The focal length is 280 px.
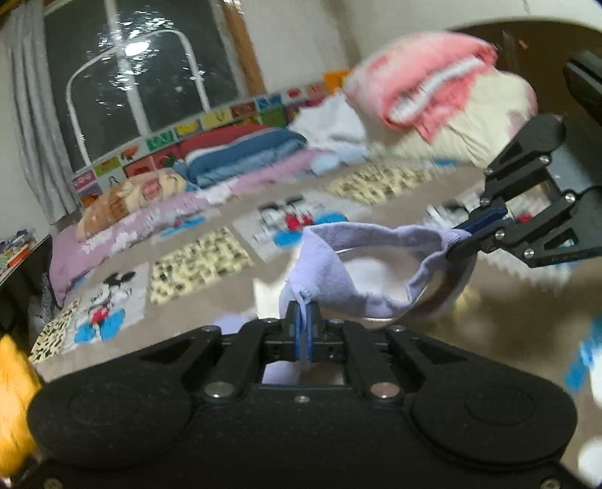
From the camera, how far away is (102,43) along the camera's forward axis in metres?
1.008

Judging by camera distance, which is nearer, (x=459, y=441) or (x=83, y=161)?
(x=459, y=441)

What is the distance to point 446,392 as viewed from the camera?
0.054 meters

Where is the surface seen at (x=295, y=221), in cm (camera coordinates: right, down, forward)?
(-2.0, -5.6, 75.2)

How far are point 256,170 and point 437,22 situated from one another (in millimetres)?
1259

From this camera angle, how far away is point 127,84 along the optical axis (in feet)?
3.908

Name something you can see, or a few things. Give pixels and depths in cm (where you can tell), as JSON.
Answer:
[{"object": "beige play mat", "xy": [211, 286], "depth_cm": 57.6}, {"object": "cartoon-print pillow", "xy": [139, 196], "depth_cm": 109.0}, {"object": "grey curtain", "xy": [34, 124]}, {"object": "lilac quilt", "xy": [124, 233], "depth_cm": 101.8}, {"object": "dark window", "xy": [143, 68]}, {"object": "pale lavender sock", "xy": [361, 271]}]

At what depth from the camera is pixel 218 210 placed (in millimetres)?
1053

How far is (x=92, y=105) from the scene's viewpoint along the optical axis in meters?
1.125

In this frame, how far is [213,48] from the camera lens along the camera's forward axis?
4.431ft

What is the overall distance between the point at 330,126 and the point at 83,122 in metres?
1.415

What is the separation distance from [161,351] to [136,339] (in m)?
0.518

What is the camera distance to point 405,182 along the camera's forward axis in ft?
2.568

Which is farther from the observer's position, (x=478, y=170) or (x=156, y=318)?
(x=478, y=170)

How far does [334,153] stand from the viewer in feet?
3.710

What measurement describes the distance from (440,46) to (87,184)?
6.064ft

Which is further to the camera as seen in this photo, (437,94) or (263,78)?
(263,78)

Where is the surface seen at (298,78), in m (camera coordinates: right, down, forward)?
(-0.031, -1.072, 1.620)
